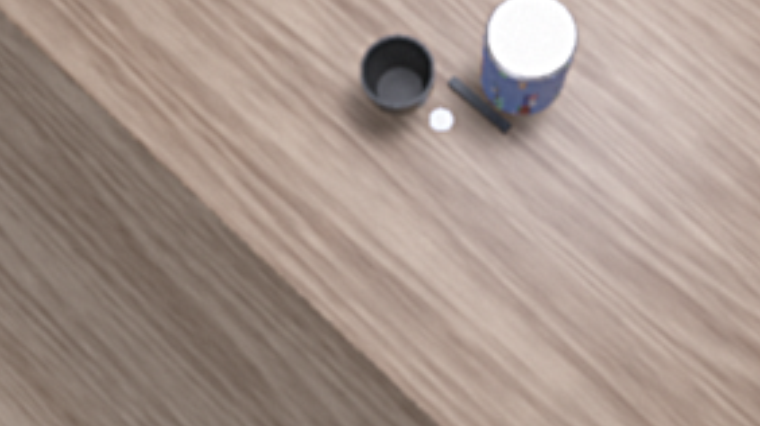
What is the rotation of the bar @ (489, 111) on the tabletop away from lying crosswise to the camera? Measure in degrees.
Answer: 43
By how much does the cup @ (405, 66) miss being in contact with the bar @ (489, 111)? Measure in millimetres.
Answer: 15
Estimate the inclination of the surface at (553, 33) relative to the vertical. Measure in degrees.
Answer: 90
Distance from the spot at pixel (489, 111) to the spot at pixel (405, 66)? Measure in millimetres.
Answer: 86
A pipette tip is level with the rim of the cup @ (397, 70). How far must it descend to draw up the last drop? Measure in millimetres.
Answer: 56
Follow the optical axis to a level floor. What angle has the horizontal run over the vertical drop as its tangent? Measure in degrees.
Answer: 11
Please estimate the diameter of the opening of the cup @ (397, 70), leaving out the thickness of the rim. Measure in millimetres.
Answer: 59
